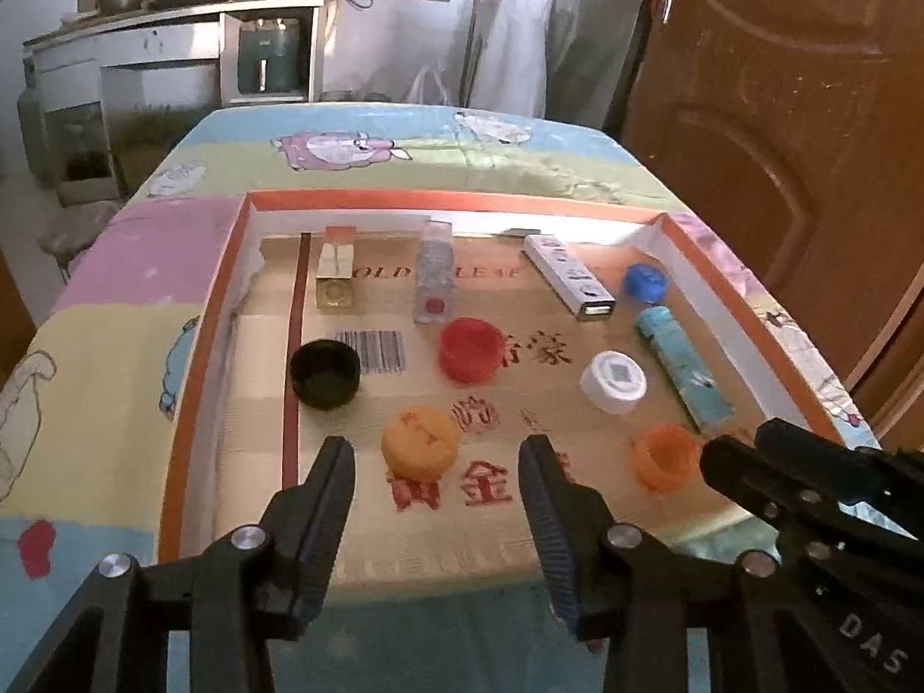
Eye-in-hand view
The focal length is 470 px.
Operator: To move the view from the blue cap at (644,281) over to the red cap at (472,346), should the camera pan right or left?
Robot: left
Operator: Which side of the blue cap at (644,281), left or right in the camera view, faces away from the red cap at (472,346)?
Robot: right
